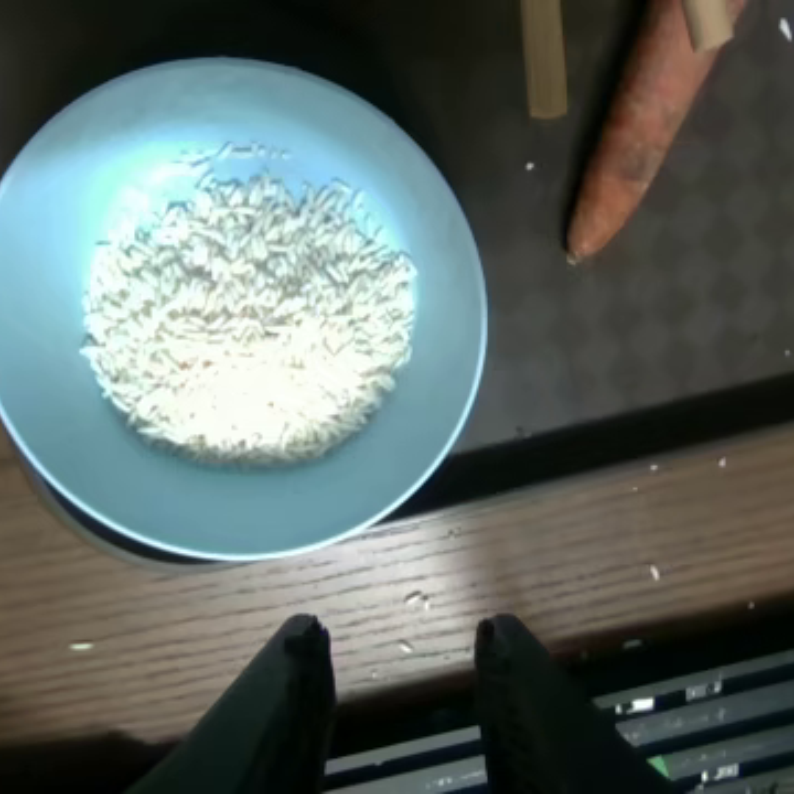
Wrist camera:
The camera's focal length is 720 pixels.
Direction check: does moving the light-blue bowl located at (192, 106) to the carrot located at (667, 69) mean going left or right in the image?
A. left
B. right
B
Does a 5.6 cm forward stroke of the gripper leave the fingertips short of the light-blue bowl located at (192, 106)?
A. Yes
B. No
A
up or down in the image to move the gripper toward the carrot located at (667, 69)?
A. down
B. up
B
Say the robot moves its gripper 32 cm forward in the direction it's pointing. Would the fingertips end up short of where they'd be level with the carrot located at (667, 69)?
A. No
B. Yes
A
